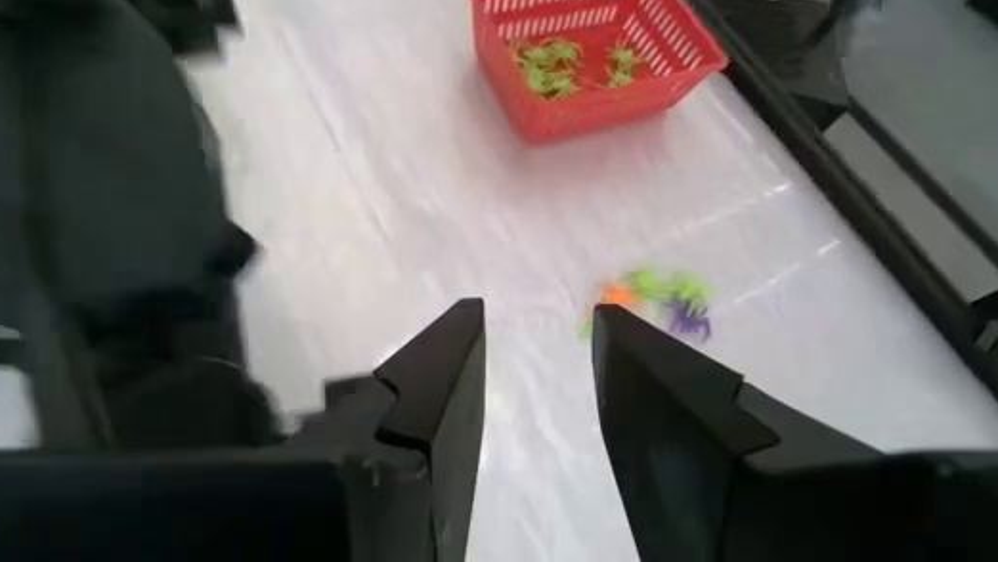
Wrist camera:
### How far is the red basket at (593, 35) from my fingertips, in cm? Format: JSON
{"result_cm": 39.8}

